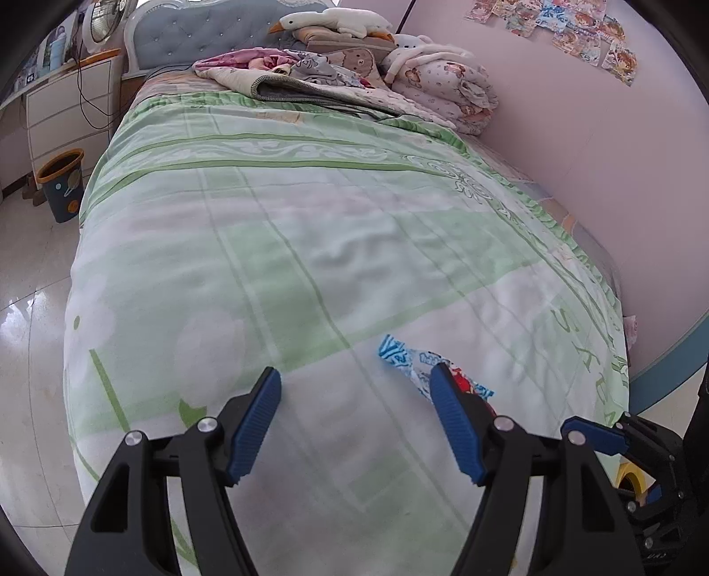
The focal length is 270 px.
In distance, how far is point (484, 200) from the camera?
1.509 feet

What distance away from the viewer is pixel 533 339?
22.7 centimetres

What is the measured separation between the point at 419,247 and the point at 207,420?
232 millimetres

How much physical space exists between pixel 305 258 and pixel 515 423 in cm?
16.2

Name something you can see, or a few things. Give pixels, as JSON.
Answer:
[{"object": "dark blue waste bin", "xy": [61, 184]}, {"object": "pink wall", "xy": [597, 132]}, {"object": "plush goose", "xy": [333, 19]}]

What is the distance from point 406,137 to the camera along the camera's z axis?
573 millimetres

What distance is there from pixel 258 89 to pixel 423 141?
0.446 meters

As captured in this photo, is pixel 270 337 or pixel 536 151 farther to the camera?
pixel 536 151

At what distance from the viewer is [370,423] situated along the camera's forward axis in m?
0.127

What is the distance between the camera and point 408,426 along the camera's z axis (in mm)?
133

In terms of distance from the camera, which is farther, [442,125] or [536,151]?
[536,151]

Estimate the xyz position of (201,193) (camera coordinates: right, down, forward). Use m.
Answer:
(-0.132, -0.093, 0.195)

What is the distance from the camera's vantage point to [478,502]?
0.111m

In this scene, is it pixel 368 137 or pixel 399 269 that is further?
pixel 368 137

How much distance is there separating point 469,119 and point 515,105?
0.399m

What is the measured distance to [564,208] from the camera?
44.43 inches

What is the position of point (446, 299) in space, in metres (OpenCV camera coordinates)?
(0.076, -0.002, 0.217)

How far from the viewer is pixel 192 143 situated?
249 millimetres
